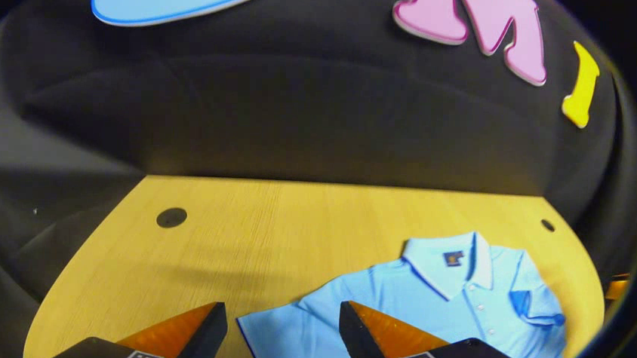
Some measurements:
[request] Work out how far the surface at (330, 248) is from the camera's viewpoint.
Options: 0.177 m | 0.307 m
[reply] 0.307 m
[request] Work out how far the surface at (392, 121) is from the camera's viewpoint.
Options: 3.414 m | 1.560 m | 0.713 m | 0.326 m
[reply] 0.326 m
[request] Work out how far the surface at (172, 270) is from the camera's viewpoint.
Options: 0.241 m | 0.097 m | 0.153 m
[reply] 0.241 m
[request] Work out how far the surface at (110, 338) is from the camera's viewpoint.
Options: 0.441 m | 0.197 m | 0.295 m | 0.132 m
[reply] 0.132 m
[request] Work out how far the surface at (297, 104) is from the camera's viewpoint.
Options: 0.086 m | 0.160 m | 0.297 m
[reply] 0.297 m
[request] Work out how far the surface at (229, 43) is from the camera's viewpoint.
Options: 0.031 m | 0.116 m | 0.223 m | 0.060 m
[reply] 0.223 m
